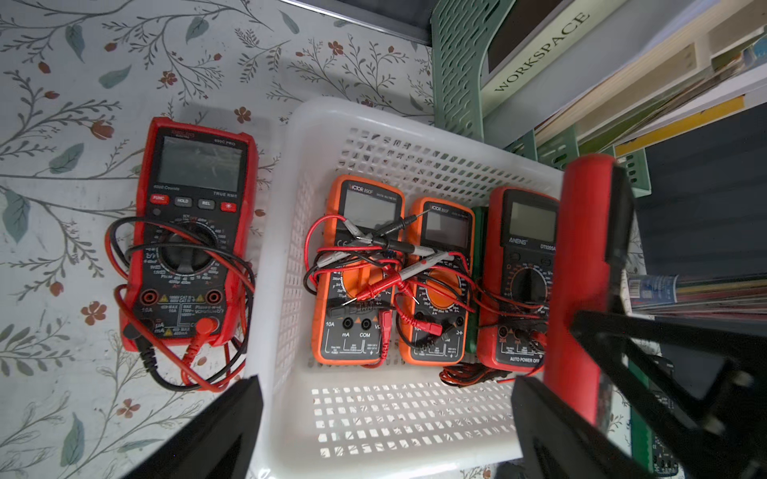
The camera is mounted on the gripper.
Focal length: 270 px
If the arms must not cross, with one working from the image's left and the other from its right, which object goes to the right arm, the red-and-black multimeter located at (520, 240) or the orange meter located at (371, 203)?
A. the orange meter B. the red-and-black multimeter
B. the red-and-black multimeter
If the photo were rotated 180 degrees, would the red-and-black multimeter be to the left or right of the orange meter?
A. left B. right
A. left
